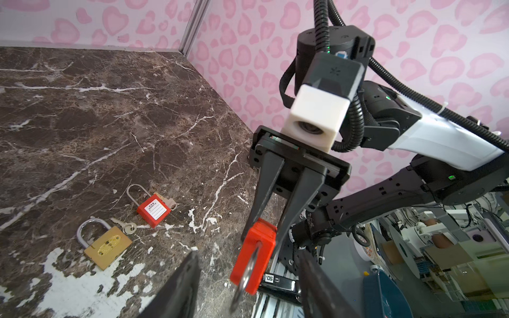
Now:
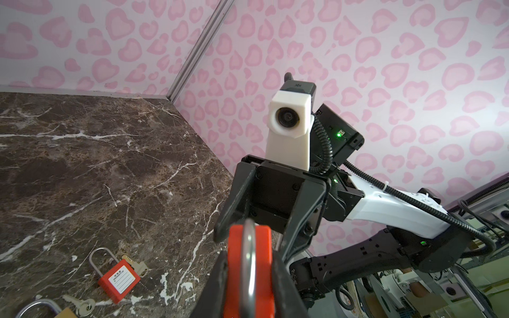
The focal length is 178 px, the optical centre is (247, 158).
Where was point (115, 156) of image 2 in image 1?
[137, 108]
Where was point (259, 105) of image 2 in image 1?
[276, 50]
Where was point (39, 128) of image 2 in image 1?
[66, 81]
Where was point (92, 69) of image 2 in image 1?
[102, 20]
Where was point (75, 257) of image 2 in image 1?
[115, 190]
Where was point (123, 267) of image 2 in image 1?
[155, 200]
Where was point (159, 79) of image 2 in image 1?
[169, 30]
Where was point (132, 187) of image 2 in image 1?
[155, 136]
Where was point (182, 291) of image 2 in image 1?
[207, 224]
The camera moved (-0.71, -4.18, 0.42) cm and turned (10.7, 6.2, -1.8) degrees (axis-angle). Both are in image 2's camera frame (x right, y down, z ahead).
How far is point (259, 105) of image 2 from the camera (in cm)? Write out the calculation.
Same point in image 1: (276, 50)
Lens distortion: small, but non-square pixels can throw off triangulation
Estimated depth ≈ 71.9 cm
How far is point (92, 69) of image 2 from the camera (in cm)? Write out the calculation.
Same point in image 1: (102, 20)
Lens distortion: small, but non-square pixels can throw off triangulation
Estimated depth ≈ 48.9 cm
